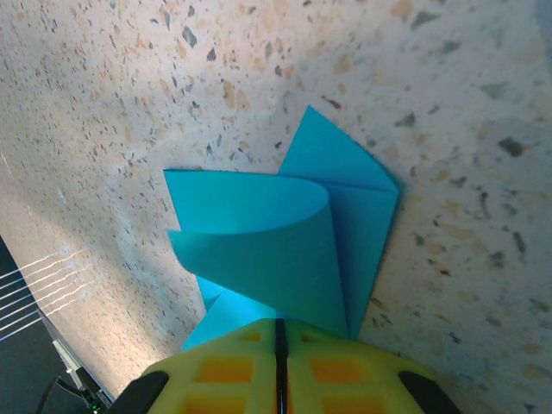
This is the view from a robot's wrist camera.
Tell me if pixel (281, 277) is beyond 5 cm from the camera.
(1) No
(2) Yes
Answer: 2
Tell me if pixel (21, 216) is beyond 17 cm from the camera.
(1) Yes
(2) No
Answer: 1
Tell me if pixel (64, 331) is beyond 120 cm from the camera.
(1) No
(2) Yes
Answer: 1
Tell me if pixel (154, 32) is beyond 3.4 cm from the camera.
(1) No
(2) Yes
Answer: 2
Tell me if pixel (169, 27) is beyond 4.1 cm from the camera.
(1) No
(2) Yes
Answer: 2
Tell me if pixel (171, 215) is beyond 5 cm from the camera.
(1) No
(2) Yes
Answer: 2
